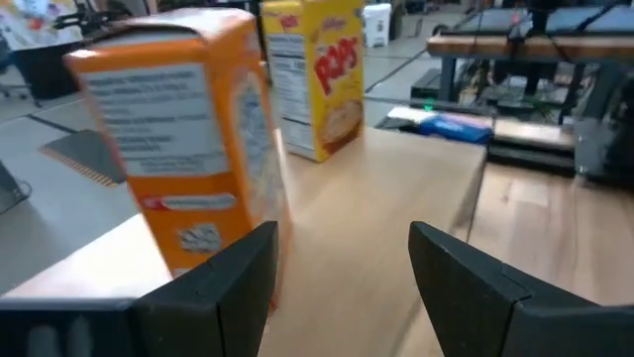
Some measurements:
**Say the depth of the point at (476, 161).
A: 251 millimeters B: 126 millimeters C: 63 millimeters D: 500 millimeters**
A

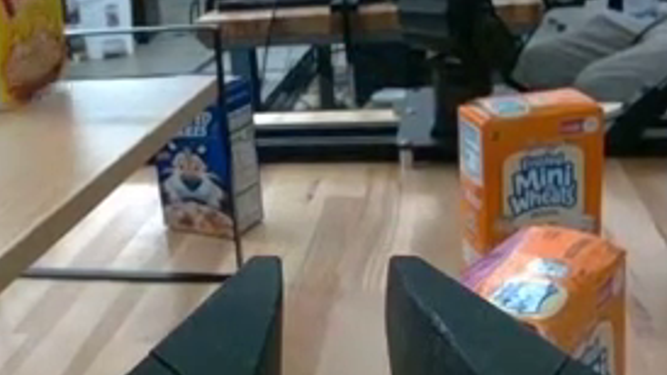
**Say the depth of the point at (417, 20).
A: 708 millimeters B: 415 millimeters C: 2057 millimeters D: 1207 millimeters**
A

